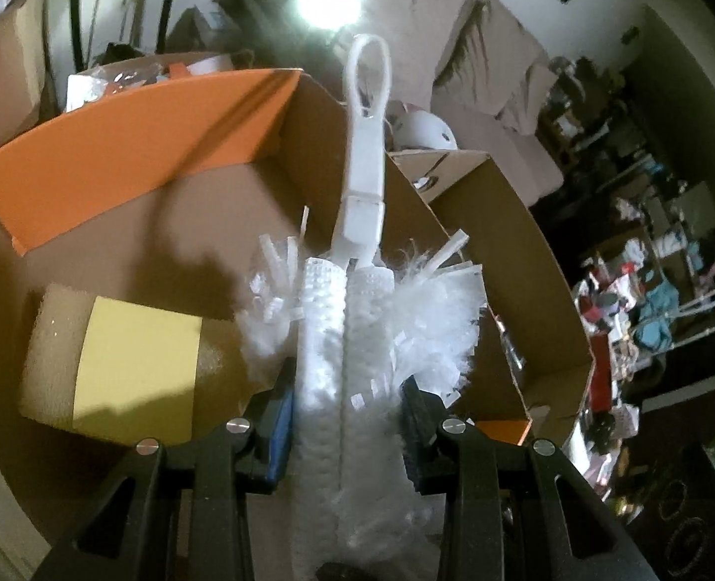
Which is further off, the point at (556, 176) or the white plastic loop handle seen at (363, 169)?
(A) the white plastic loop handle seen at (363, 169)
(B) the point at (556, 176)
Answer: B
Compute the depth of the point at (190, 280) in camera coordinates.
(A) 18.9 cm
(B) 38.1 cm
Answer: A
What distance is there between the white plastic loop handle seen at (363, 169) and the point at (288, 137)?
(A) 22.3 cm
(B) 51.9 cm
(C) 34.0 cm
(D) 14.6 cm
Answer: D
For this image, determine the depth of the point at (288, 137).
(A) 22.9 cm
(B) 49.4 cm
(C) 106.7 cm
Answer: A
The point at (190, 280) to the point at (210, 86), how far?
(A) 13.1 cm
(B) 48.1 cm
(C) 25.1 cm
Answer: A
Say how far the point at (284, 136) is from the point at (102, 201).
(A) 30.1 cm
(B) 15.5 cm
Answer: B
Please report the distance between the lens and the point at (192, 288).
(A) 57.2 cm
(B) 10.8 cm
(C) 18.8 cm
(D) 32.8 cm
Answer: C
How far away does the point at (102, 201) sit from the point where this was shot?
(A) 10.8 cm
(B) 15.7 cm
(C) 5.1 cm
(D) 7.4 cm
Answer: B
